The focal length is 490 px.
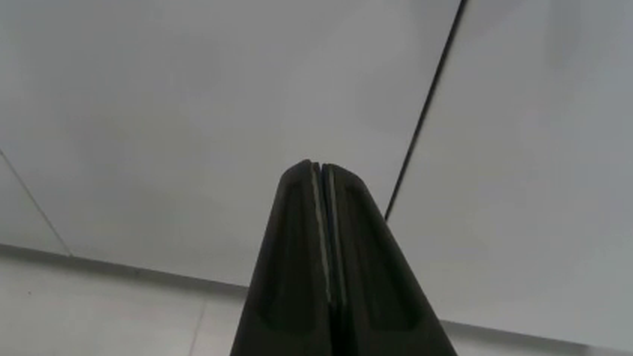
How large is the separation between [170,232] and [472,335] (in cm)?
48.5

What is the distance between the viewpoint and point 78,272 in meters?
0.749

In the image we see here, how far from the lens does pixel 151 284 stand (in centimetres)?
75.0

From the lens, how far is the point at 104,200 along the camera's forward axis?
55.0 cm

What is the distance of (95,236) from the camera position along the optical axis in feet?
2.088

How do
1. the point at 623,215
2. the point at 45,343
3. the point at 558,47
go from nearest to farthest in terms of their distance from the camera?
the point at 558,47 < the point at 623,215 < the point at 45,343

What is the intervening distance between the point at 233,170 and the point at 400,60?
0.205 meters

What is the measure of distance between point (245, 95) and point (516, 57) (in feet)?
0.638

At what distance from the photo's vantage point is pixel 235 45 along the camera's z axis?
1.123 feet

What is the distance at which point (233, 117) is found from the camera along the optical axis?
0.409 m

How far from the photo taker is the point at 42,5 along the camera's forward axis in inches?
12.67

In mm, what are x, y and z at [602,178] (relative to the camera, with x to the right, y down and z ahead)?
(239, 1, 429)

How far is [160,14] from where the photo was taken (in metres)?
0.323

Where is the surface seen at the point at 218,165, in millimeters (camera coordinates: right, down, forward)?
(-97, -11, 471)

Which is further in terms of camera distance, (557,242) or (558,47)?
(557,242)

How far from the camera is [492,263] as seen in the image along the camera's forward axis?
584 millimetres

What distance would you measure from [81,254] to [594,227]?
649 millimetres

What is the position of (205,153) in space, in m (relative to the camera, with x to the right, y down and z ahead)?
(-0.107, -0.022, 0.455)

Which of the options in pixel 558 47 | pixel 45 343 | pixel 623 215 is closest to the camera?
pixel 558 47

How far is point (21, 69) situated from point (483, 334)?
708 millimetres

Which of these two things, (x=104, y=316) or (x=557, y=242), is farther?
(x=104, y=316)

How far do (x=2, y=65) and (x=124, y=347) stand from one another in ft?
1.532
